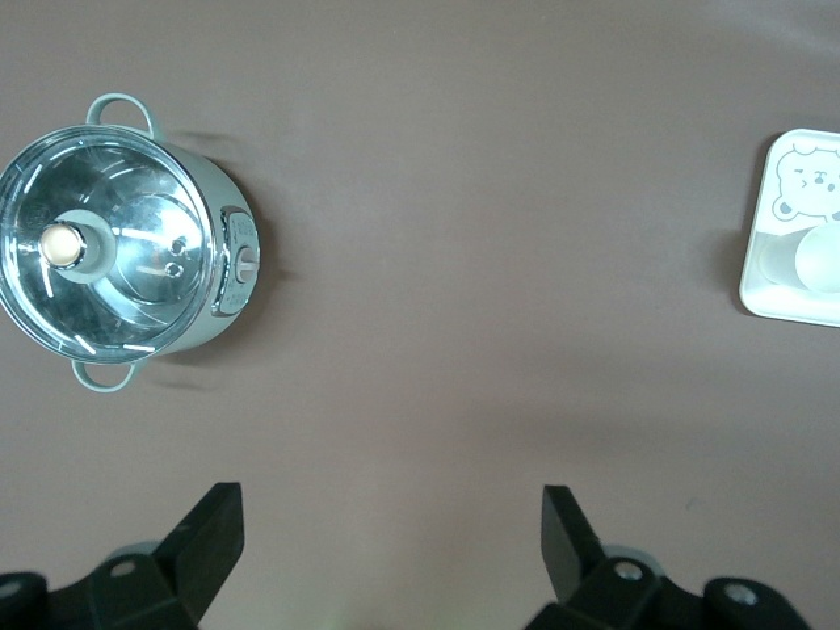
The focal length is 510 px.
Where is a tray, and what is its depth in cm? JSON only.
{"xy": [767, 282], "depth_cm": 60.8}
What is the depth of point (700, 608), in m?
0.100
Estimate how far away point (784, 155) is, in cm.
59.5
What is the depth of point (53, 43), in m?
0.624
